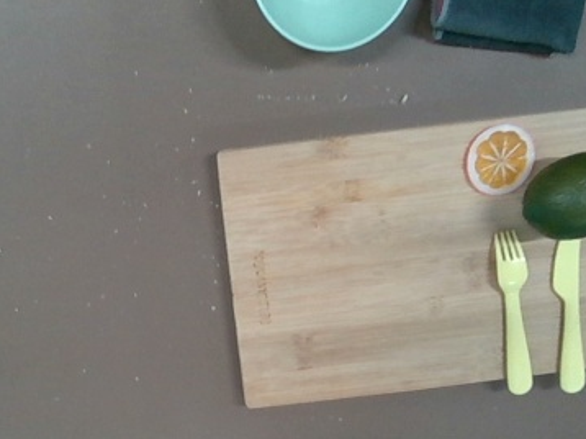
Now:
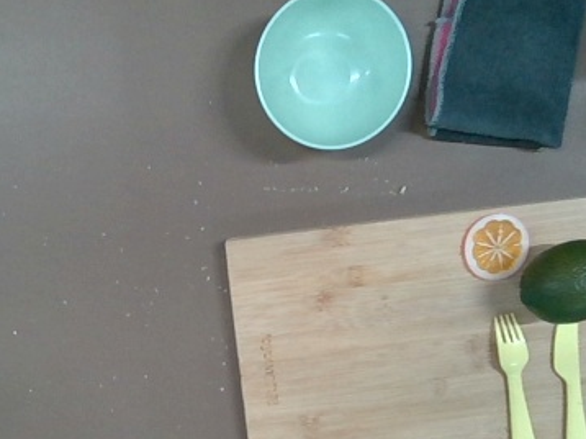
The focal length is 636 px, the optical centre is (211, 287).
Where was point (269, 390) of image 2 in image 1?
[261, 309]
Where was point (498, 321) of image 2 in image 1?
[498, 238]
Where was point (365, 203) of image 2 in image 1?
[365, 113]
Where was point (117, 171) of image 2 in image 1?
[101, 76]
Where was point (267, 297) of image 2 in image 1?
[260, 212]
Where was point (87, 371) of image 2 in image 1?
[74, 289]
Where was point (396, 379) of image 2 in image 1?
[392, 297]
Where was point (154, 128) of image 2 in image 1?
[141, 29]
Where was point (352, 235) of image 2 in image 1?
[350, 146]
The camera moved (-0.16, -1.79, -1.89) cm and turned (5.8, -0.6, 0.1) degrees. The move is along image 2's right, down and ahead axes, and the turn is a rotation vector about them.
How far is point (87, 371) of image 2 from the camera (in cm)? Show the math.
Same point in image 1: (74, 289)
Lens distortion: small
Corrected for the turn = (74, 289) rotated by (-5.8, 0.6, -0.1) degrees = (80, 354)
Shift in y = 354 - 371 = -17 px
Pixels from centre = 354 - 287 = 67 px
Depth = (focal length * move down - pixels from centre * move ahead) / shift = (636 * (-1.79) - 67 * (-1.89)) / (-17) = (-1138.44 - (-126.63)) / (-17) = -1011.81 / (-17) = 59.5 cm
